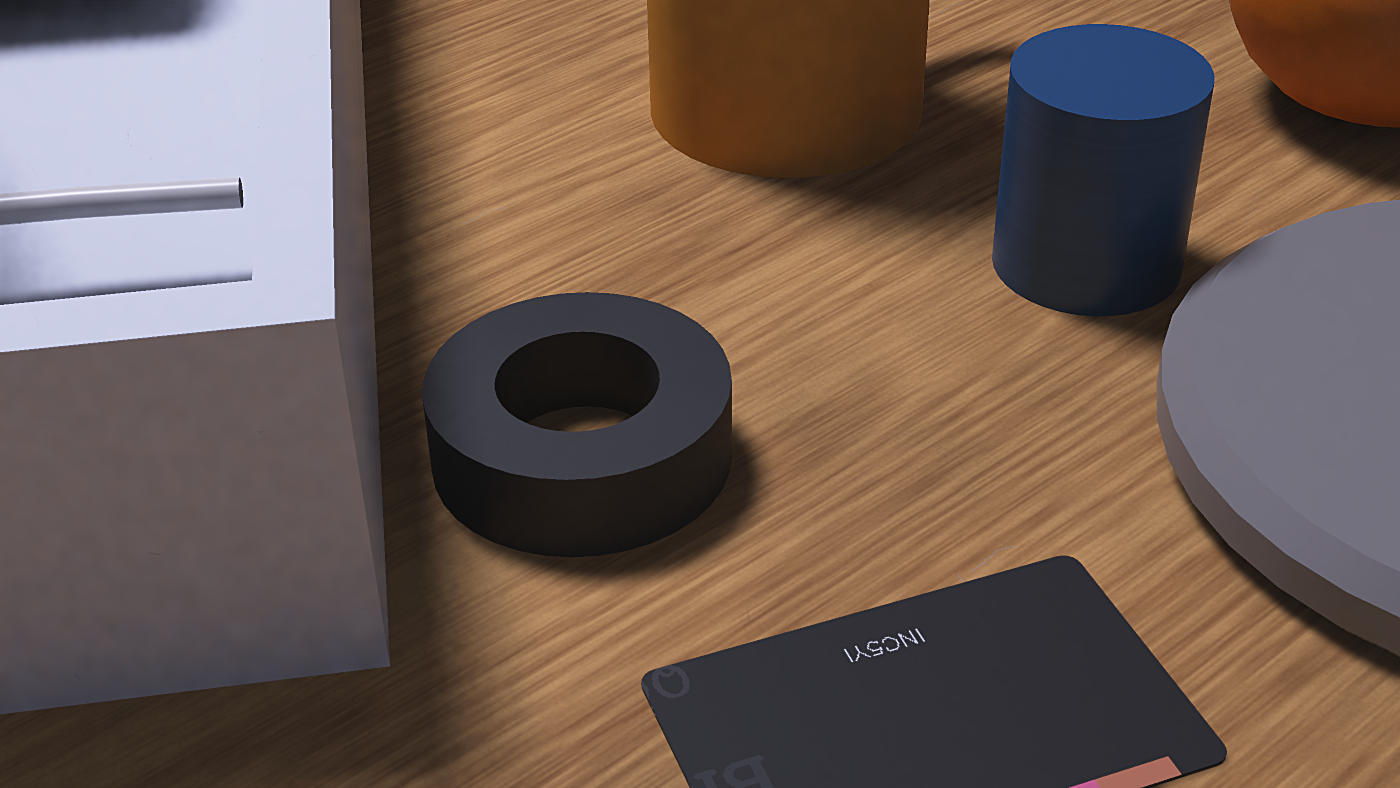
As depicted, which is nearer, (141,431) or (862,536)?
(141,431)

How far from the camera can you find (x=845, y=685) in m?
0.330

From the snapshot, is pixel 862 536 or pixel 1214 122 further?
pixel 1214 122

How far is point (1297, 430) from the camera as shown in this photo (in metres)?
0.357

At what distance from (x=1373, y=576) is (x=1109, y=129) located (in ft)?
0.360

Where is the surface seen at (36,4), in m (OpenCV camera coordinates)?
(-0.187, -0.110, 0.539)

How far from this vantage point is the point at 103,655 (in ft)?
1.064

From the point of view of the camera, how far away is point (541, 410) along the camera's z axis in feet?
1.285

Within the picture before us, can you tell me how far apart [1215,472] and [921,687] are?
0.071m

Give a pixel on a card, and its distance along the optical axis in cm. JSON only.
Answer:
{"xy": [940, 696], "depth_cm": 32.8}

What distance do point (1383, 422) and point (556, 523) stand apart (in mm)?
156

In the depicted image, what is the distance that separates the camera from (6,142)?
0.477 metres

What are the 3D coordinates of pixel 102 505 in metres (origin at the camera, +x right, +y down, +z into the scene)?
(-0.095, 0.018, 0.305)

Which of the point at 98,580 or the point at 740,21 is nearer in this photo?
the point at 98,580

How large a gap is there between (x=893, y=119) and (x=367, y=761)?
221 mm

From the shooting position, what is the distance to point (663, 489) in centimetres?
35.5

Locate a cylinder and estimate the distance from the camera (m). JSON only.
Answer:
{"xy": [1100, 167], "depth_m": 0.395}

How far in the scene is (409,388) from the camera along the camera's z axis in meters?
0.400

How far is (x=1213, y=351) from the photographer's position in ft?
1.236
